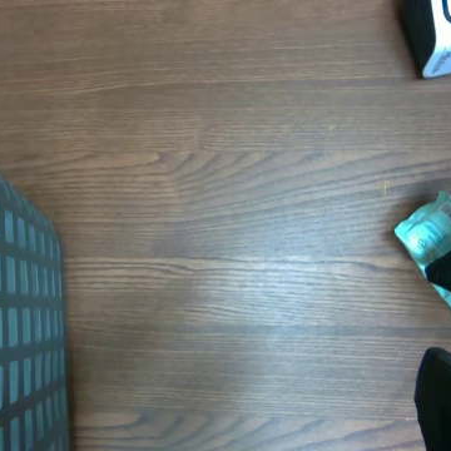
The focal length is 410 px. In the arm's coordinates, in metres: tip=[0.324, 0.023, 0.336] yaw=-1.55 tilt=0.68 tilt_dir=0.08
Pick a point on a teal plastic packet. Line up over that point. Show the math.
Teal plastic packet: at (437, 227)
Where the gripper would land: (209, 330)
Gap right in the picture: about 0.225 m
Gap up in the picture: about 0.102 m
Picture right, in the arm's axes = (cos(yaw), sin(yaw)) = (cos(-1.55), sin(-1.55)) = (0.021, -1.000)
Picture up, in the arm's axes = (-sin(yaw), cos(yaw)) = (1.000, 0.021)
Move = gap right * picture right + gap up * picture up = 0.225 * (0.021, -1.000) + 0.102 * (1.000, 0.021) = (0.107, -0.223) m
New position = tip + move = (0.324, 0.023) + (0.107, -0.223) = (0.431, -0.200) m
Length of the move = sqrt(0.107^2 + (-0.223)^2) = 0.247 m
Lined up before the move (within 0.02 m)? 0.247 >= 0.02, so no
